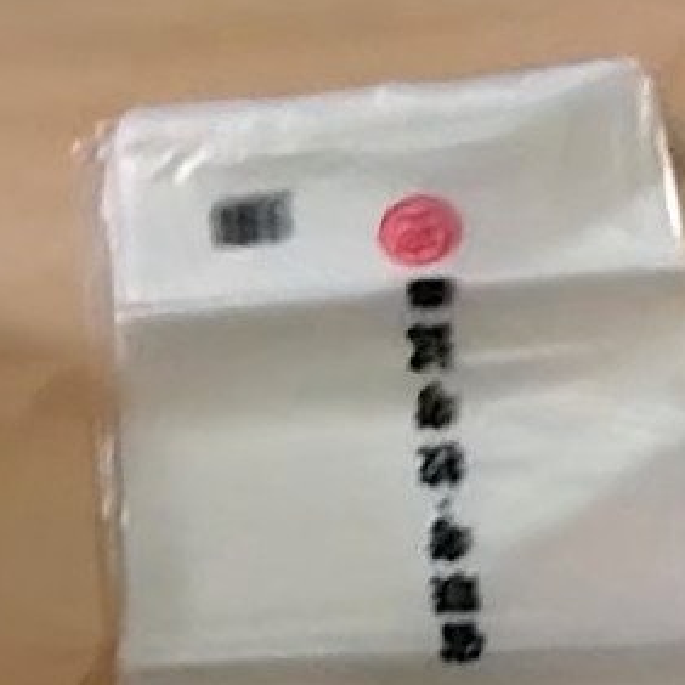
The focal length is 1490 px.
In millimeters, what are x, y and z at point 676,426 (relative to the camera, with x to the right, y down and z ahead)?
(158, 40, 706)

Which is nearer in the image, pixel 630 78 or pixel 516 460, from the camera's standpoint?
pixel 516 460

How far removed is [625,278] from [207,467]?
8.69 inches

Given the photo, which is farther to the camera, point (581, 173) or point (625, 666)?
point (581, 173)

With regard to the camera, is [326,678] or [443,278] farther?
[443,278]

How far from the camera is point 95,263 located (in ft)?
2.534

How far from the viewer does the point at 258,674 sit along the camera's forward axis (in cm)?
62.3

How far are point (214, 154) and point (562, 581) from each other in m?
0.297

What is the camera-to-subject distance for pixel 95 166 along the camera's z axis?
0.800 metres

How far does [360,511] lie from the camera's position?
2.283ft

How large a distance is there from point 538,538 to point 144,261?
24.6 cm

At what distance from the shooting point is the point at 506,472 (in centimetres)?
70.1

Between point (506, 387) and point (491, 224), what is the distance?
0.332 ft

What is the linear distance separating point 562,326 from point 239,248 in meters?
0.172

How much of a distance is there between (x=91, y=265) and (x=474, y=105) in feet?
0.728

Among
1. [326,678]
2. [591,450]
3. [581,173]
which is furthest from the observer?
[581,173]

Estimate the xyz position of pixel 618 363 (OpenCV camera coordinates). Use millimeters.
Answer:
(131, 10, 710)

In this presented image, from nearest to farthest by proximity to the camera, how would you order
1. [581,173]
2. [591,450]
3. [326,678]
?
[326,678] → [591,450] → [581,173]

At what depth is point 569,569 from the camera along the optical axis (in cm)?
66.8

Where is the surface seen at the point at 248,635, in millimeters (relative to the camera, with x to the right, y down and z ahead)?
(-42, 132, 664)

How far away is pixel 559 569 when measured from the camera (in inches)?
26.37

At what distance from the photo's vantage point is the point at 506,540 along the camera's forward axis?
2.247 feet

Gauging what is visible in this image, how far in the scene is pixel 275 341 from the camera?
729 mm
